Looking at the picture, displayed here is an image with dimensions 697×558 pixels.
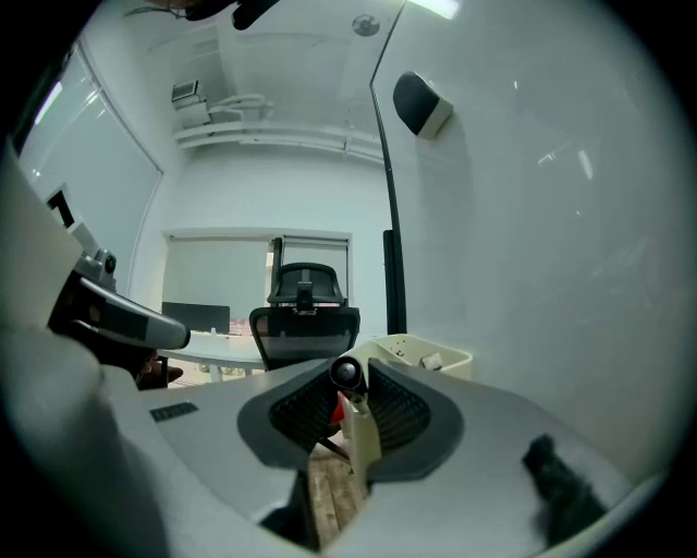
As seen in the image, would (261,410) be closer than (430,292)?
Yes

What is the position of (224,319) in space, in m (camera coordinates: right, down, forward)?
(-1.094, 0.351, 1.203)

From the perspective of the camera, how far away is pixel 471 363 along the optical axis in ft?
0.35

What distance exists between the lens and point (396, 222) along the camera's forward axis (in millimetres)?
247

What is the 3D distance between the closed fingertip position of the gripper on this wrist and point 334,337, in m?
0.70

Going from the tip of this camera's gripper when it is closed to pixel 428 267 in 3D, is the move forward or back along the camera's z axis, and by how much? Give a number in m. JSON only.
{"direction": "forward", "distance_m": 0.070}

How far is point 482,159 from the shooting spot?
0.09 meters

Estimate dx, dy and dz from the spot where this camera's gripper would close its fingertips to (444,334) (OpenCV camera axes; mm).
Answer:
(101, 2, 41)

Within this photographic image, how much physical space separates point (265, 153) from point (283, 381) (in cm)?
246.3

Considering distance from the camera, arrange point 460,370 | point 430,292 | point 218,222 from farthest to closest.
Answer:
point 218,222 → point 430,292 → point 460,370

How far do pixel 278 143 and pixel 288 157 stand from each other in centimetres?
23.6

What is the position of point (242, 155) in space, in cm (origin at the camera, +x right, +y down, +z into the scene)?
(-135.2, -154.8, 153.5)

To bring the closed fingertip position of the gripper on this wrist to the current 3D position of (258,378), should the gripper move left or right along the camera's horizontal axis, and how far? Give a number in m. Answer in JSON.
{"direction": "left", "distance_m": 0.038}

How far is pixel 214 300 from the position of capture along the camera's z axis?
140.0 centimetres

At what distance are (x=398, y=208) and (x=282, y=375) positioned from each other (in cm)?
25.8

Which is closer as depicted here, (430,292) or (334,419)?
(334,419)

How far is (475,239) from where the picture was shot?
0.11 meters

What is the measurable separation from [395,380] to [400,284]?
0.18 metres

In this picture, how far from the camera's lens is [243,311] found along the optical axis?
1481 millimetres

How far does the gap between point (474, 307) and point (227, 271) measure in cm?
194.9

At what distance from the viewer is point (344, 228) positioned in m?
1.75

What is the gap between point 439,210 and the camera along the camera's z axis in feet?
0.51

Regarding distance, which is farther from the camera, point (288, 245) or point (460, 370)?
point (288, 245)

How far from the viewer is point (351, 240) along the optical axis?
1760 millimetres

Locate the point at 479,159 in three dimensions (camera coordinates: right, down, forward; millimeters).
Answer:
(106, -99, 97)

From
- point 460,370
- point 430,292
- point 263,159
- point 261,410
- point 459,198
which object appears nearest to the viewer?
point 261,410

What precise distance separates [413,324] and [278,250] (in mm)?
1748
